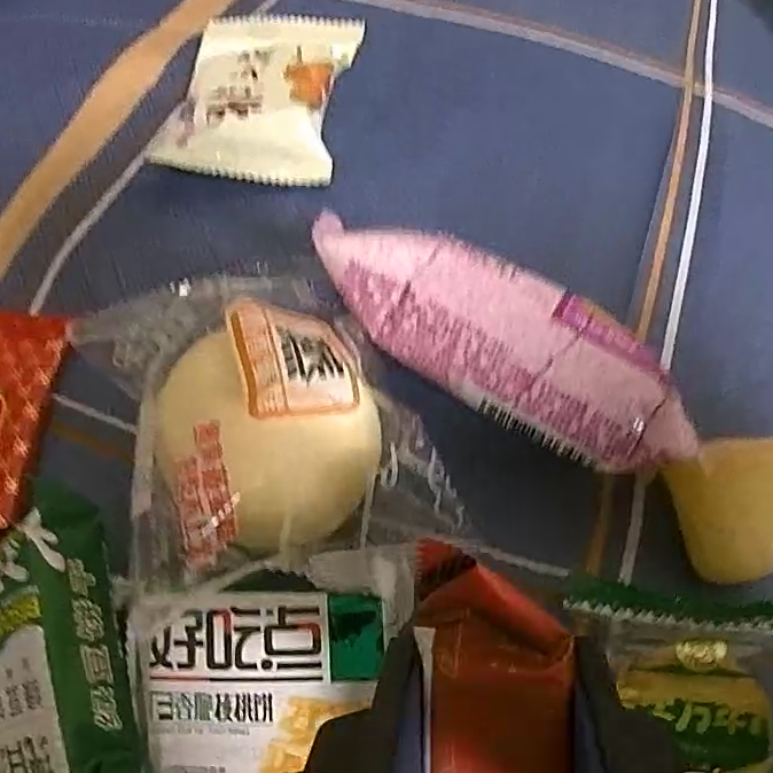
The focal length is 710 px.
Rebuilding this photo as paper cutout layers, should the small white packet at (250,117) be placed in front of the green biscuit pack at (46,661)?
no
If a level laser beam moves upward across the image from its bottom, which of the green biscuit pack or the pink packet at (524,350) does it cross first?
the green biscuit pack
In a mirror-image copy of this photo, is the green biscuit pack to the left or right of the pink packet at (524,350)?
right
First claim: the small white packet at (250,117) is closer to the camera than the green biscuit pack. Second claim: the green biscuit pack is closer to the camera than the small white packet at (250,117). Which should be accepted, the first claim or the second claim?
the second claim
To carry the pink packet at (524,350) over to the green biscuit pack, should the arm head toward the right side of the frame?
no
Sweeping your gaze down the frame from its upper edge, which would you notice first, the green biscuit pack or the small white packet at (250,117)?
the small white packet
